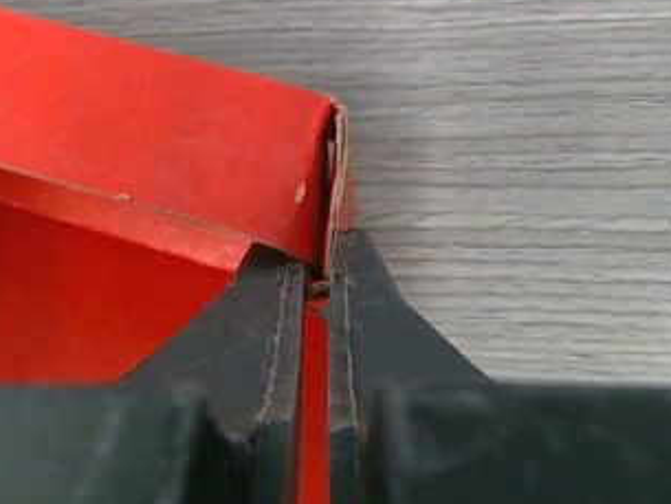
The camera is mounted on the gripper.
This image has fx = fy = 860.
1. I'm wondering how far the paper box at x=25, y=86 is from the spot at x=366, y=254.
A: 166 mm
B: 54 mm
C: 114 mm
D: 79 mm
B
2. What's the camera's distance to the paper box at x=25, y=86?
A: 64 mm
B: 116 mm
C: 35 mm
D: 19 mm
B
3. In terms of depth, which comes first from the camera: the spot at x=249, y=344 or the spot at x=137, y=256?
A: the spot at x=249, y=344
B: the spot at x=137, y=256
A
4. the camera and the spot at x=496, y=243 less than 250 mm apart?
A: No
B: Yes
B
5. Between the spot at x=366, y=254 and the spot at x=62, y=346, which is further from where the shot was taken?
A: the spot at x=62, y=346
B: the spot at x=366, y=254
A
